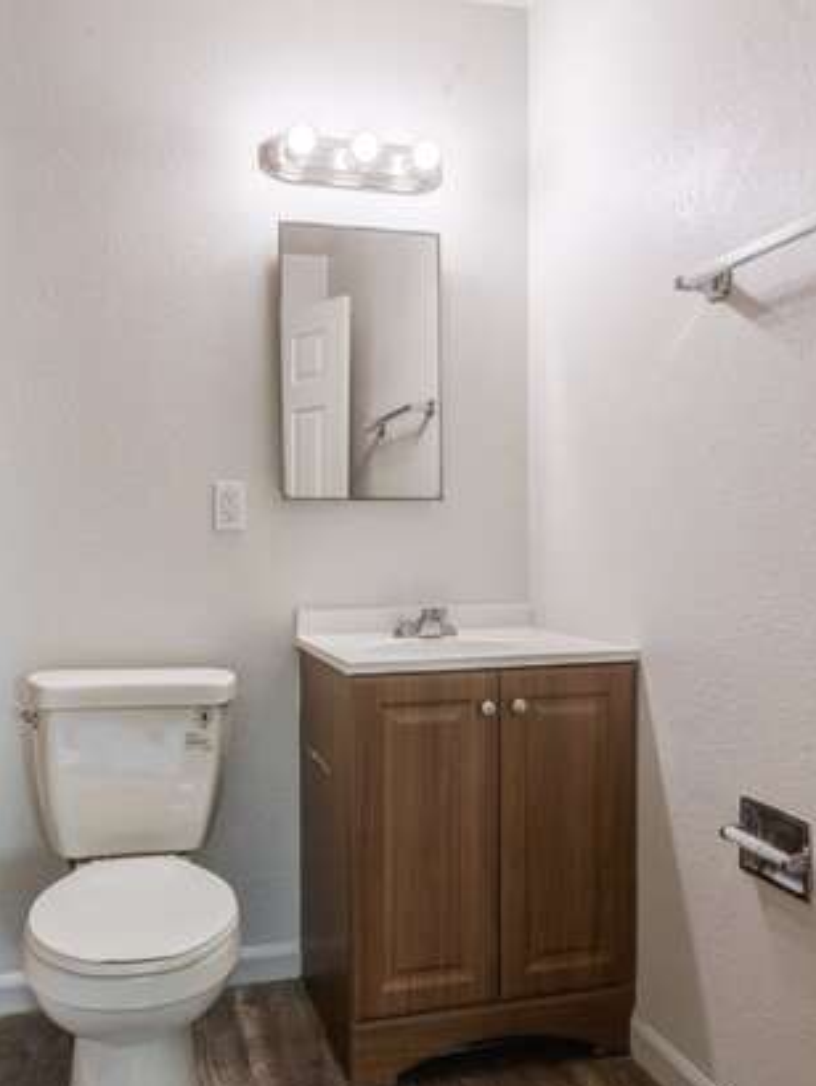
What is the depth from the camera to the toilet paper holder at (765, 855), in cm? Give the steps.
Opposite edges: (719, 828), (813, 877)
Physical span across the view ≈ 17.1 cm
Apparent span = √((813 − 719)² + (877 − 828)²) = 106 px
Focal length ≈ 830 px
Depth = focal length × physical span / apparent span = 830 × 17.1 / 106 = 133.9 cm
